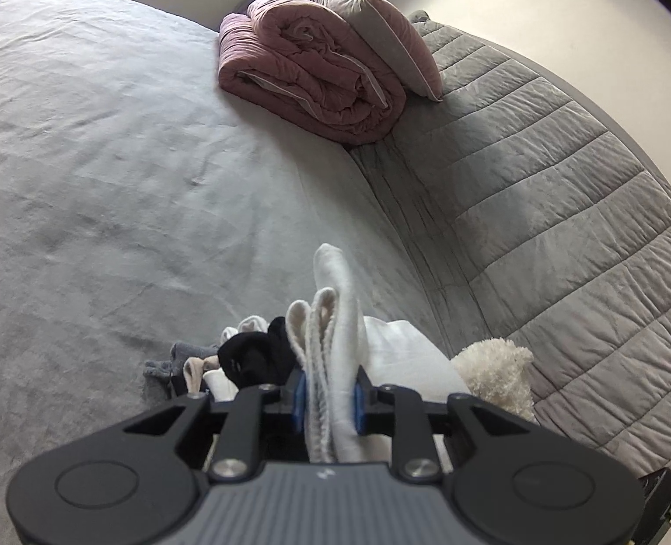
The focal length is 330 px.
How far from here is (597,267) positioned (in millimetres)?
475

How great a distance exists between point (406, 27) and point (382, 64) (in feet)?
0.445

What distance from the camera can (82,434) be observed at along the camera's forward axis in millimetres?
152

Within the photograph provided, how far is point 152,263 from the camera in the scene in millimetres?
279

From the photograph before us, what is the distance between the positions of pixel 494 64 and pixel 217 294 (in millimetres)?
1041

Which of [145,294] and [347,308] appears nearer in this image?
[347,308]

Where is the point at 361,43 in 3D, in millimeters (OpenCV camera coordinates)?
(72, -598, 697)

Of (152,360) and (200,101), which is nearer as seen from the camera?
(152,360)

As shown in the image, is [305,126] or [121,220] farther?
[305,126]

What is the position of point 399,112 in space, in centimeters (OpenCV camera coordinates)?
(18.9, -46.9, 86.4)

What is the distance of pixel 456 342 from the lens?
0.555 meters

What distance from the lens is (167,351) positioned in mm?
241

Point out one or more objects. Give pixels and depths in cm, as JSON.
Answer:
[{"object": "rolled pink quilt", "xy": [312, 71], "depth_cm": 71.5}, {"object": "grey bed", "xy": [111, 184], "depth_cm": 29.1}, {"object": "quilted headboard", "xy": [548, 184], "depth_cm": 58.7}]

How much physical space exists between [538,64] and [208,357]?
3.670 ft

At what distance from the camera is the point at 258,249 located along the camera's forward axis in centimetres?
39.7

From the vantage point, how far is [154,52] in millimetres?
556

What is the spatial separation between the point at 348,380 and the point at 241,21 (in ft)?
3.635

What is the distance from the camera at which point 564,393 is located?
1.419ft
